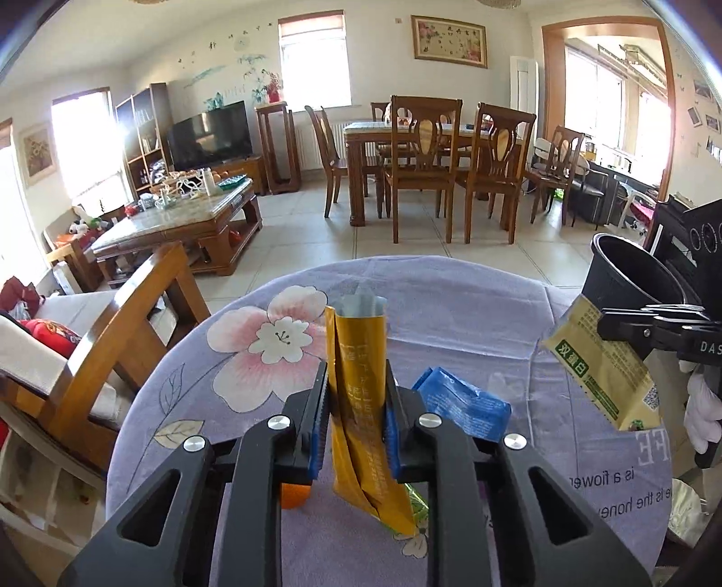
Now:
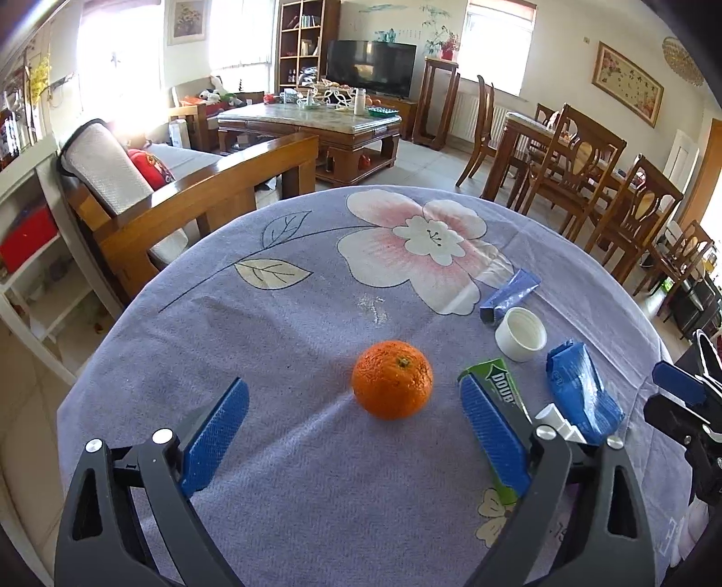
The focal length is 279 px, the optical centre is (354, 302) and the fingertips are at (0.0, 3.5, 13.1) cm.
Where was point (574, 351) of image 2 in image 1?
[431, 381]
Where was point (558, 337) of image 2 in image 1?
[422, 368]
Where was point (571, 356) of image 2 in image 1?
[428, 388]
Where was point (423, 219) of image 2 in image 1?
[270, 324]
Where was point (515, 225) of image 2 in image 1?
[355, 277]
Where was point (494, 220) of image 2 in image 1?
[333, 284]
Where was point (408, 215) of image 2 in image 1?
[257, 327]
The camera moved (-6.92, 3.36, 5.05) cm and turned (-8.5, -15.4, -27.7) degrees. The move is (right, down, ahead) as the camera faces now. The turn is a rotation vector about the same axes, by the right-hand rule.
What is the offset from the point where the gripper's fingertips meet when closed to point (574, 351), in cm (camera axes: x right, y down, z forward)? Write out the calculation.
Match in image 1: (431, 381)
Lens distortion: too large to triangulate
Depth ≈ 14.4 cm
Right of the camera ≈ 15.0 cm
Down from the camera ≈ 3.3 cm
Offset = (right, down, depth) - fingertips = (15.0, 3.3, 14.4) - (0.0, 3.5, 13.1) = (15.0, -0.2, 1.3) cm
Is that point where the fingertips would close? no
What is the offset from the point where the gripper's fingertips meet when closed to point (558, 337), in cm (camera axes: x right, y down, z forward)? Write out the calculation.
Match in image 1: (422, 368)
Lens distortion: too large to triangulate
Depth ≈ 17.9 cm
Right of the camera ≈ 16.4 cm
Down from the camera ≈ 2.8 cm
Offset = (right, down, depth) - fingertips = (16.4, 2.8, 17.9) - (0.0, 3.5, 13.1) = (16.4, -0.7, 4.8) cm
Is that point where the fingertips would close? no
